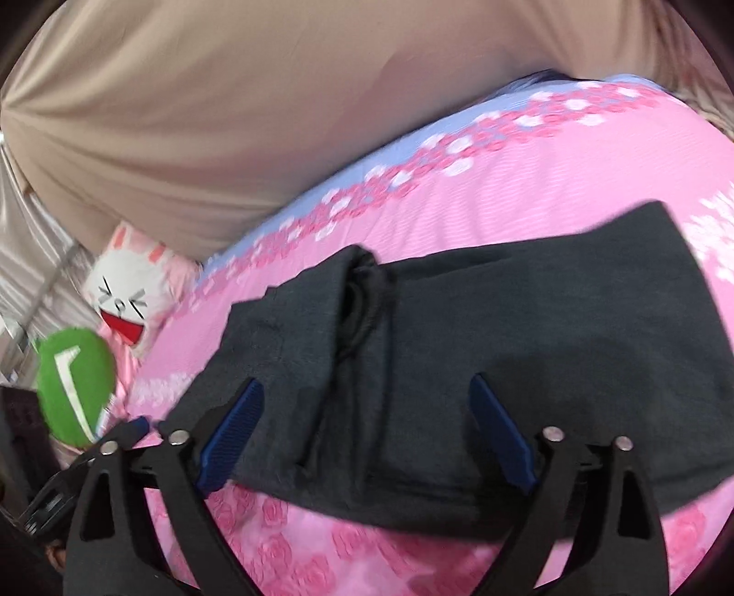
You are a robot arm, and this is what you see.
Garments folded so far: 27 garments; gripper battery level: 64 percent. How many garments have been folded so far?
So far, 27 garments have been folded.
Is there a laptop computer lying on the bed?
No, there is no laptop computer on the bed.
Work out how far the rabbit-face pillow at (x=133, y=298) is from the camera's viewpoint. Reply in plain English.
I'd estimate 0.617 meters.
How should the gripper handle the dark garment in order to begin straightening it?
It should pinch a loose edge of the fabric gently and draw it outward slowly so that the folds open without bunching.
Is the separation between point (x=452, y=342) and the camera under 0.07 meters? Write 1 for yes and 0 for no.
0
Depth comparison between point (x=133, y=382) and point (x=161, y=387): which is farther? Reply in plain English.
Point (x=133, y=382) is farther.
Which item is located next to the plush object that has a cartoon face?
The round green object with a white mark
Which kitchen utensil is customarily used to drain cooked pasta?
A colander
Is the camera closer to point (x=449, y=523) than to the pants at (x=482, y=349)? Write 1 for yes and 0 for no.
1
